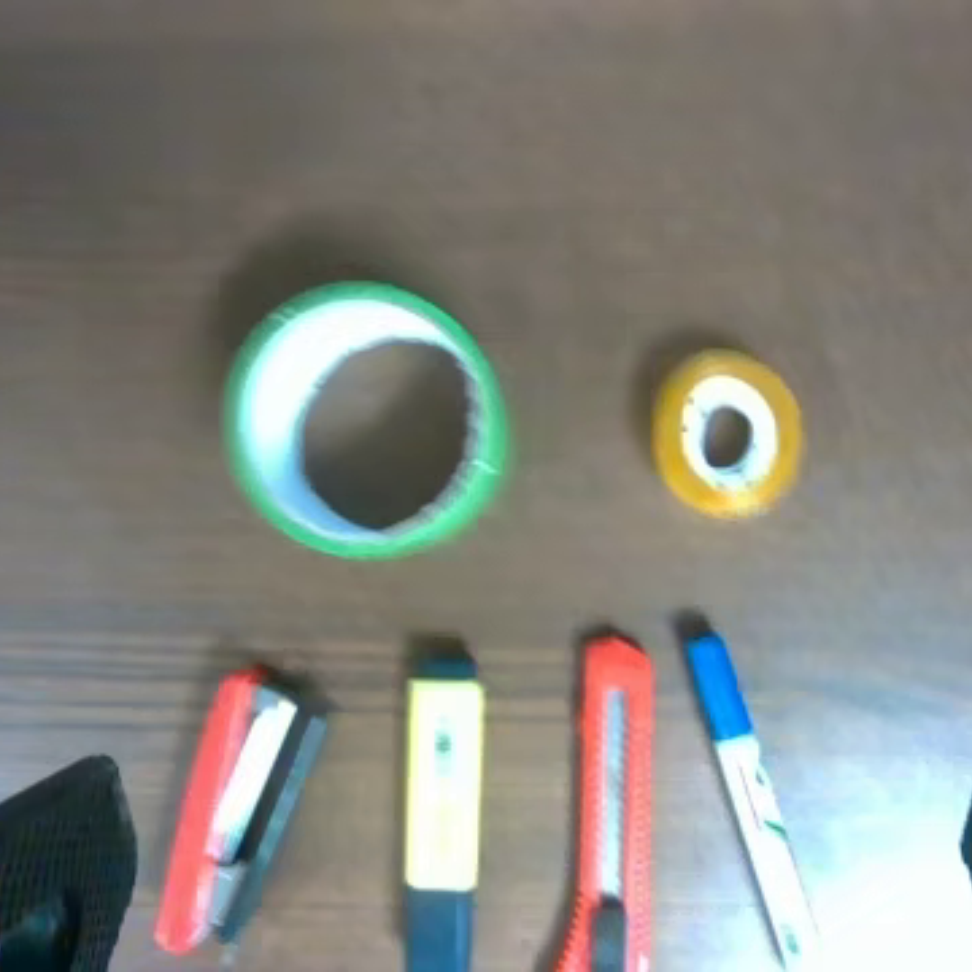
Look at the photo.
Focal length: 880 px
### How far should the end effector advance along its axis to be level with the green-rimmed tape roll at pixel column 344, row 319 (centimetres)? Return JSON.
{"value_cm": 22.5}

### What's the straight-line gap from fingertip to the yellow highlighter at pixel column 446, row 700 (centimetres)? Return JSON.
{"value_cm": 23.2}

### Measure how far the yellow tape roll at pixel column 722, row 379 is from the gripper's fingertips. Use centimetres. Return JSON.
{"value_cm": 23.9}

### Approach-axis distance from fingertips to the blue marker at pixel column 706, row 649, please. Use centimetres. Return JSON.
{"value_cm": 19.5}

